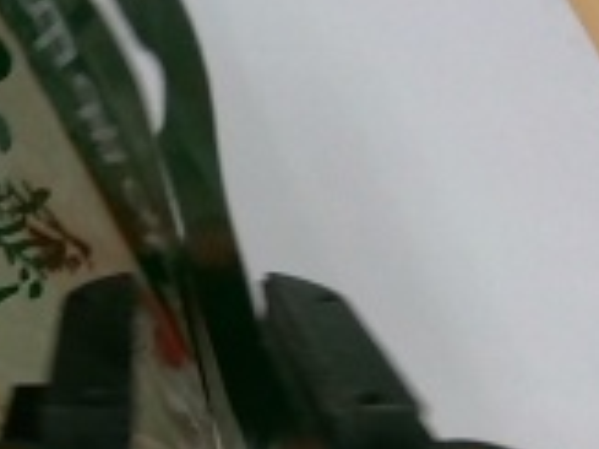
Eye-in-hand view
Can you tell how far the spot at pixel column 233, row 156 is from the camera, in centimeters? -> I'd say 32.1 cm.
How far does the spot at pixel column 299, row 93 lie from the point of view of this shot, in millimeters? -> About 352 mm from the camera.
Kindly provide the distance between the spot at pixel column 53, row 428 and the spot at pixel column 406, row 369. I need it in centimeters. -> They're about 25.0 cm apart.
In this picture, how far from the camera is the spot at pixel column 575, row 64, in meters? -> Close to 0.438 m.
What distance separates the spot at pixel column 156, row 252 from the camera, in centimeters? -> About 9.4 cm.
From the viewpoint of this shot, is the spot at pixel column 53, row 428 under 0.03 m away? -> Nope
